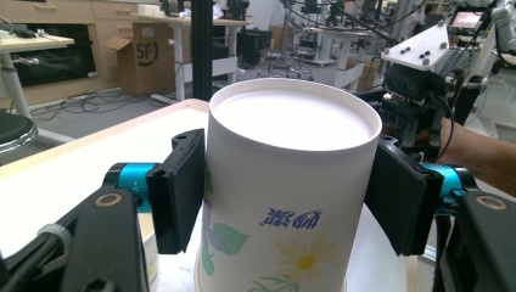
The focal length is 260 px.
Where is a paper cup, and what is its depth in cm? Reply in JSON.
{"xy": [295, 130], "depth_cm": 8.0}
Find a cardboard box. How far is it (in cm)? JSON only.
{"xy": [144, 51], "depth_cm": 224.6}
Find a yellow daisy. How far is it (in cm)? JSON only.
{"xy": [306, 257], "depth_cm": 8.2}
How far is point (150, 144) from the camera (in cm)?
47.7
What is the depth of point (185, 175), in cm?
8.3
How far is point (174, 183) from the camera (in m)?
0.075
